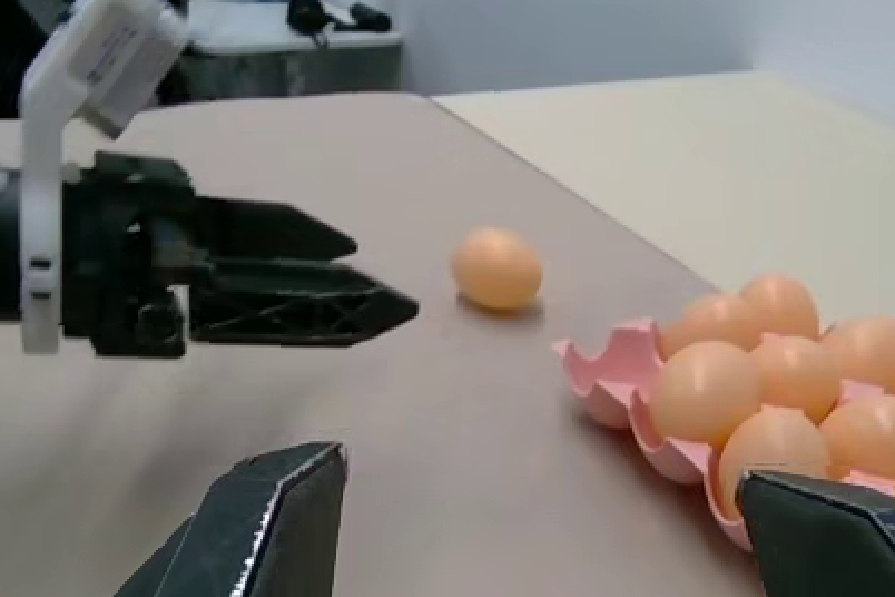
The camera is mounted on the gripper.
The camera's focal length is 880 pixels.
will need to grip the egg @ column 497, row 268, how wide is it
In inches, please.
1.8 inches, roughly.
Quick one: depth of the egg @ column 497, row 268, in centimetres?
Close to 43.5 centimetres.
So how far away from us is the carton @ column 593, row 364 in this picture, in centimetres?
Depth: 38.8 centimetres.
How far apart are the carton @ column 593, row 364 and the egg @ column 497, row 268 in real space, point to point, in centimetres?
8.1 centimetres or so.
